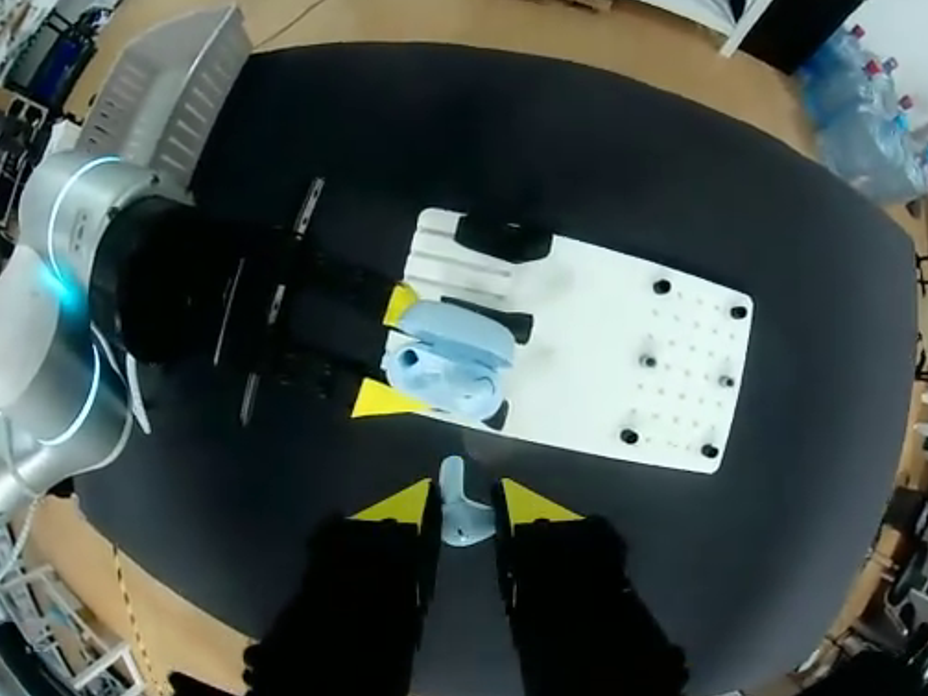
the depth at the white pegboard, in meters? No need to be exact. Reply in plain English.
Approximately 0.29 m.
